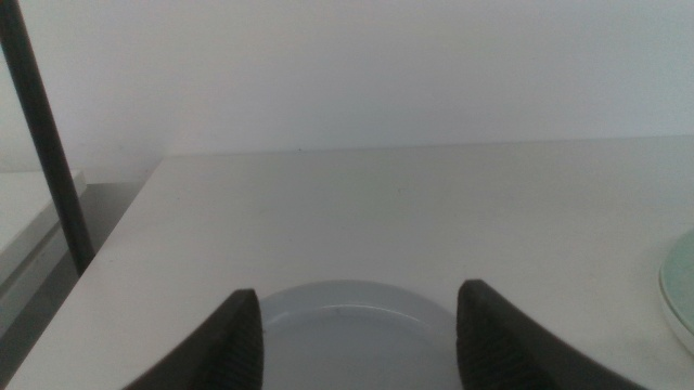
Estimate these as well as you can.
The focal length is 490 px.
How far must the end effector travel sideways and vertically to aim directly at the grey bowl located at (347, 324)?
Options: left 0.3 cm; up 14.4 cm | left 0.3 cm; down 14.4 cm
Answer: left 0.3 cm; down 14.4 cm
Looking at the image, how far left or right of the fingertips is the dark pole located at (45, 141)?
Options: right 24.6 cm | left 24.6 cm
Answer: left 24.6 cm
What's the approach distance from the fingertips to the dark pole located at (45, 141)?
Options: 28.5 cm | 43.4 cm | 66.0 cm
Answer: 28.5 cm
